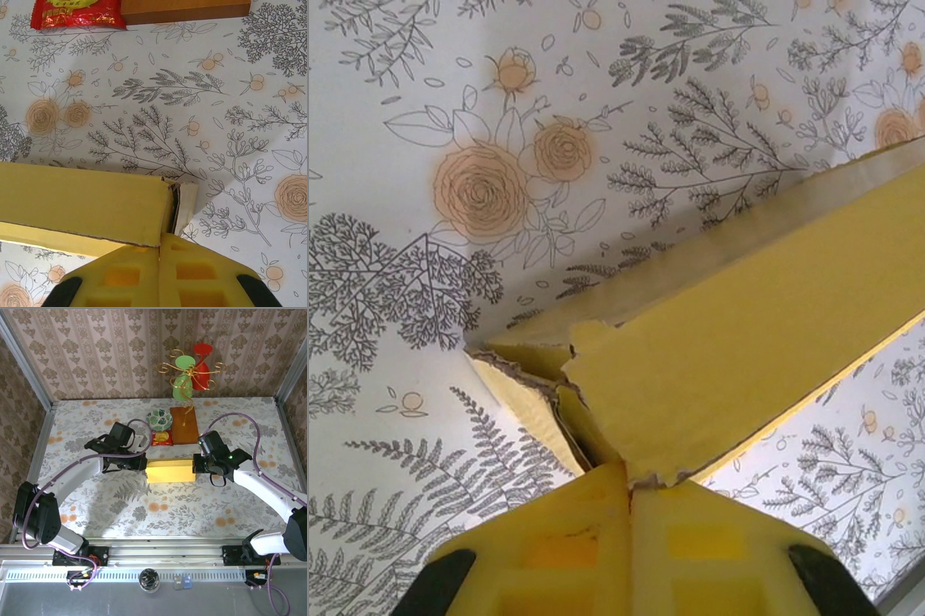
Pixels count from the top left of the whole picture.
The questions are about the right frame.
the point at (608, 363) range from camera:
93 mm
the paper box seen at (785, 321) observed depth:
100 mm
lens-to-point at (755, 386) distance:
91 mm
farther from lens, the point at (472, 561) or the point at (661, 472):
The point at (661, 472)
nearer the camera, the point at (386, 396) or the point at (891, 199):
The point at (891, 199)
